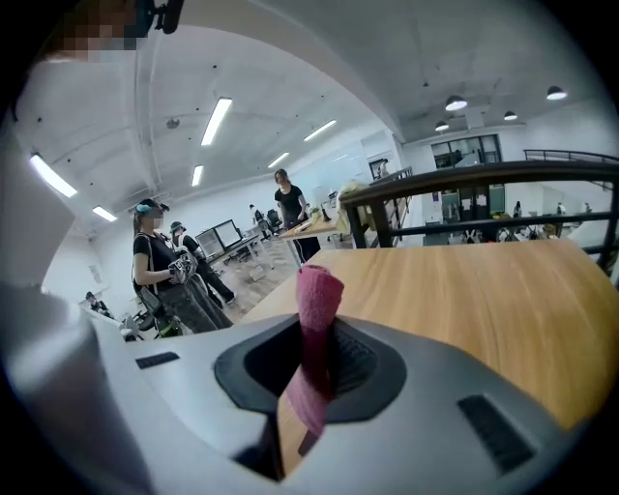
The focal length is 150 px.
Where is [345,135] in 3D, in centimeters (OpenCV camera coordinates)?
(103.5, -354.8, 421.8)

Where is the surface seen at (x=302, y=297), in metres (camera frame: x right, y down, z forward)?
(-0.009, 0.038, 0.094)

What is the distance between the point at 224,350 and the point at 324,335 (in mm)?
59

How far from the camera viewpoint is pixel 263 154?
4787 mm

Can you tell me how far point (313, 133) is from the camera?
3749mm

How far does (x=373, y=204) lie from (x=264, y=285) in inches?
89.01

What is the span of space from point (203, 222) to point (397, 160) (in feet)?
21.040

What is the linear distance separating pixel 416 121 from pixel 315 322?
21.499ft

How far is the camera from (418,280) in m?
0.358

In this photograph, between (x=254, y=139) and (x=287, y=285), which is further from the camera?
(x=254, y=139)

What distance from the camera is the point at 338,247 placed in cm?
256.9

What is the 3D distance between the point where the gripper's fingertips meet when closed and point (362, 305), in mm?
318

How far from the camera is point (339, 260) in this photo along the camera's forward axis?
64.3 centimetres

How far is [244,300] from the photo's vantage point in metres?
2.125

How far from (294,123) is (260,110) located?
1.302 meters

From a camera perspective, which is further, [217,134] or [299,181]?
[299,181]

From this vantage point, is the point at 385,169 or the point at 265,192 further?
the point at 265,192

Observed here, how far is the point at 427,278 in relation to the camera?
349mm

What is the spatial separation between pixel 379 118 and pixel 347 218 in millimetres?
2995

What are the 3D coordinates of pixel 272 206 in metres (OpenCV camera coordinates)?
(-1.721, -1.400, 5.636)

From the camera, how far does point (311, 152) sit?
16.465 ft

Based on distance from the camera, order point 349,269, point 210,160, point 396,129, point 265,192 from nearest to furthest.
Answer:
point 349,269 < point 396,129 < point 210,160 < point 265,192

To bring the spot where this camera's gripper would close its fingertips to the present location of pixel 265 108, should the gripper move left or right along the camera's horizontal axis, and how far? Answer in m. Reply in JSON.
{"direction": "left", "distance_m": 1.172}

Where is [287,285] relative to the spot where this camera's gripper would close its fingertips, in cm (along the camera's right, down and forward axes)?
(-10.8, 13.7, 48.8)

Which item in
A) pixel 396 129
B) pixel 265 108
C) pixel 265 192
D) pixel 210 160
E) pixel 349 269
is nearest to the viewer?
pixel 349 269

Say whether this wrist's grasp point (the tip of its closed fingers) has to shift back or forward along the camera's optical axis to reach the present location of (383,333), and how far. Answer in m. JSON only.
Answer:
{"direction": "back", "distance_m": 0.038}

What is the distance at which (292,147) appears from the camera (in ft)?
16.517
